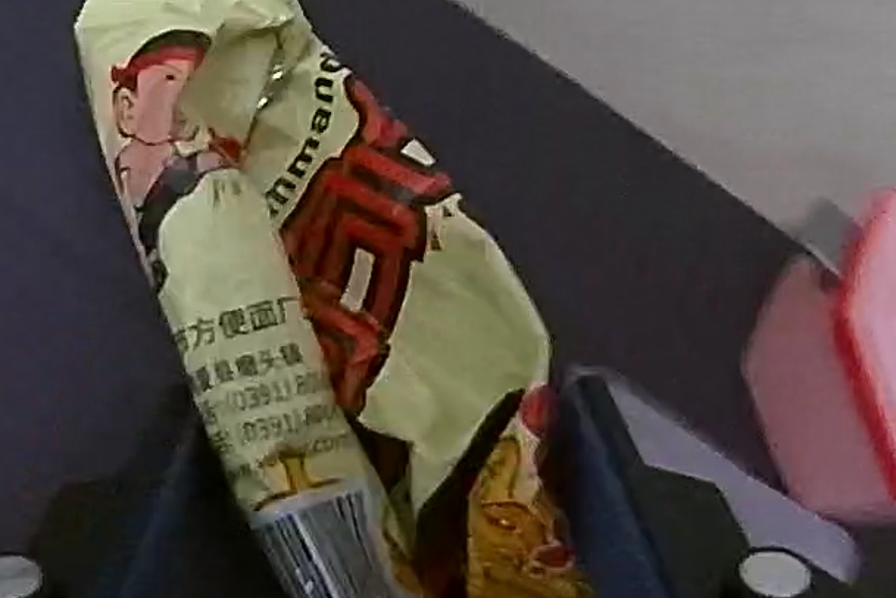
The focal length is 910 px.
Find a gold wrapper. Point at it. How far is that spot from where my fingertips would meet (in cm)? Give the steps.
Where the fingertips would meet: at (379, 427), depth ≈ 13.1 cm
Gold wrapper: at (362, 343), depth ≈ 11.8 cm
Forward = object depth − fingertip depth = 11.8 − 13.1 = -1.3 cm
Right of the fingertips ≈ -0.2 cm
Down from the fingertips ≈ -1.5 cm
Straight-line distance = √(forward² + right² + down²) = √((-1.3)² + (-0.2)² + (-1.5)²) = 2.0 cm
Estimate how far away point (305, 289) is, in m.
0.121
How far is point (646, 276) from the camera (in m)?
0.169
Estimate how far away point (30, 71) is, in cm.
14.2
